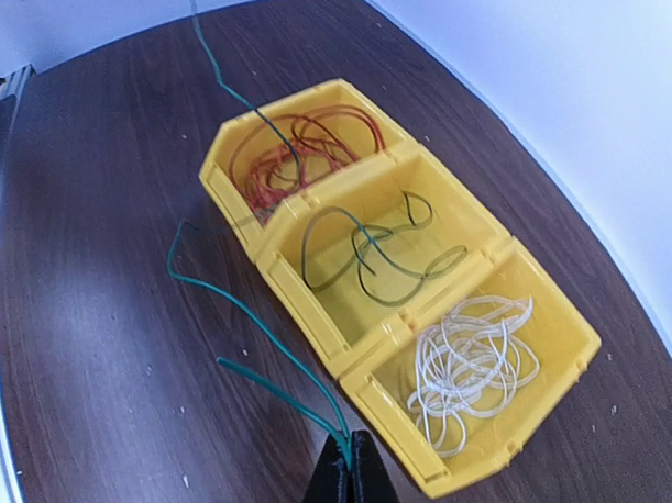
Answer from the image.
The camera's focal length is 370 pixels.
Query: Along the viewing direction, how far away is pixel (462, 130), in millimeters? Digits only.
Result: 461
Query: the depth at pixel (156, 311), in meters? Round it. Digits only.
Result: 0.32
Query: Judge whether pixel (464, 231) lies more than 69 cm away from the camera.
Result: no
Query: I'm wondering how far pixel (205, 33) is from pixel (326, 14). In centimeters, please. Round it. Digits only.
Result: 23
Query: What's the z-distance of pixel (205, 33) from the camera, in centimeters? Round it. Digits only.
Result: 56
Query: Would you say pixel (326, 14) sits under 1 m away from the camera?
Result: yes
